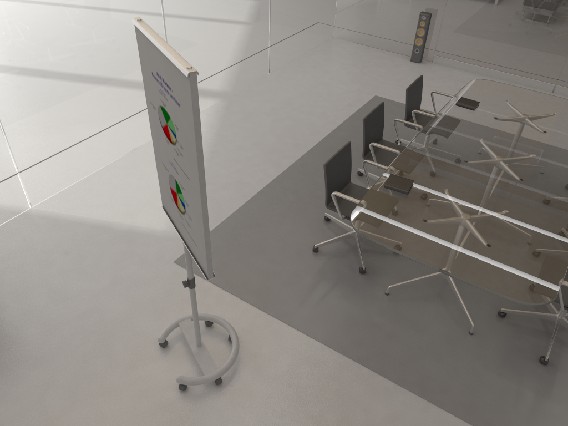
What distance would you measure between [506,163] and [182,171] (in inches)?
110

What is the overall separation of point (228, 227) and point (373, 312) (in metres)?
1.46

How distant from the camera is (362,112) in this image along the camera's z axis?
19.9ft

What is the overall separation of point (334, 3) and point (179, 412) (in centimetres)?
674

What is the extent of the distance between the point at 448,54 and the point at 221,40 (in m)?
3.48

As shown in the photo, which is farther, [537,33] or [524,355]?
[537,33]

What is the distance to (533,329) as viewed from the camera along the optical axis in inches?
139

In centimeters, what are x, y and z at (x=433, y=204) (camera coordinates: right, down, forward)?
(105, -6, 345)

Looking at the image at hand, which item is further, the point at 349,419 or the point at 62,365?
the point at 62,365

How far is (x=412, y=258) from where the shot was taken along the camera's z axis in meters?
3.03

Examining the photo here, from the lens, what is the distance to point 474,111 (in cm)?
459

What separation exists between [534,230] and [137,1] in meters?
3.89

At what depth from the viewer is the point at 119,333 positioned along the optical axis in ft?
11.1

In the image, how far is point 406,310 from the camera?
3.62 metres

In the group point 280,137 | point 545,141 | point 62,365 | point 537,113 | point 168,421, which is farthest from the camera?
point 280,137

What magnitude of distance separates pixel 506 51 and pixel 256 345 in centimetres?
566

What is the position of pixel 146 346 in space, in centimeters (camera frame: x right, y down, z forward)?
(-92, 90, 331)

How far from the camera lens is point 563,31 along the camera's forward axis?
20.6ft

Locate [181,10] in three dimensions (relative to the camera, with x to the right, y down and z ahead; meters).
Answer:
(-1.05, -2.09, 5.07)

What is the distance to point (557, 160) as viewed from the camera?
3.97 meters

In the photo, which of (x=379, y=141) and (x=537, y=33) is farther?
(x=537, y=33)

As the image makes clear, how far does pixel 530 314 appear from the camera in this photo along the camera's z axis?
11.5 ft

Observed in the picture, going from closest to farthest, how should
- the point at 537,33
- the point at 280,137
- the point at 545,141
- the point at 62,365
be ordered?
the point at 62,365 < the point at 545,141 < the point at 280,137 < the point at 537,33
